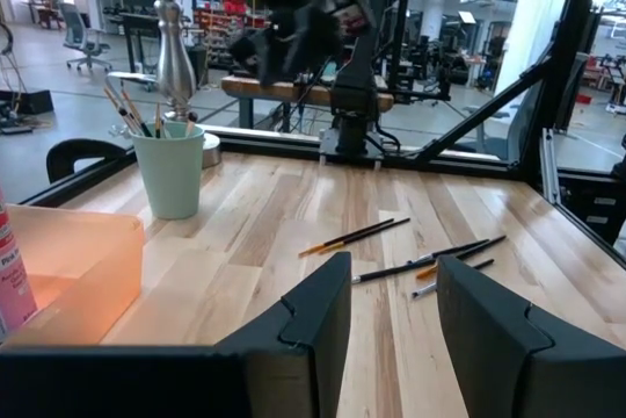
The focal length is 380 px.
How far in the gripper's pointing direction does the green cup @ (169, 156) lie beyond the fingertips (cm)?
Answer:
roughly 33.4 cm
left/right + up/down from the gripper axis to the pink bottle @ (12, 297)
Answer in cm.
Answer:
left: 25.6 cm, then down: 8.8 cm
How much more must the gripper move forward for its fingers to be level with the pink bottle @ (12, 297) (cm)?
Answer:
roughly 12.7 cm
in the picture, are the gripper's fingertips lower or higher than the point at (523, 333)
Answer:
higher
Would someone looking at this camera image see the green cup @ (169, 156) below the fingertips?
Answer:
no
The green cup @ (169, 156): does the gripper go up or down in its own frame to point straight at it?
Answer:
down
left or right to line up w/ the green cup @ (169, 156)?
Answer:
left
